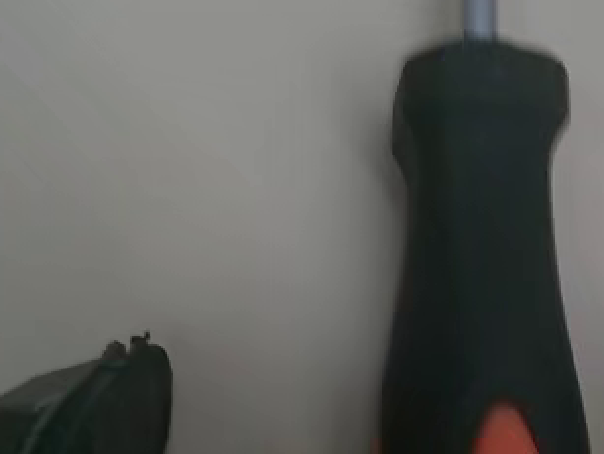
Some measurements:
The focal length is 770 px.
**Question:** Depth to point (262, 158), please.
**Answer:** Estimated at 115 mm.

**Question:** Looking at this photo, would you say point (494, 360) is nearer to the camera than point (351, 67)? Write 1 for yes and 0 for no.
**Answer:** 1

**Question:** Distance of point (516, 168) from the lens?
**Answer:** It's 93 mm away.

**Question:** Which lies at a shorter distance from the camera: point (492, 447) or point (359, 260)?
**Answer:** Point (492, 447) sits closer.

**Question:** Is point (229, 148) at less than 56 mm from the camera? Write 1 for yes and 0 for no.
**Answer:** 0

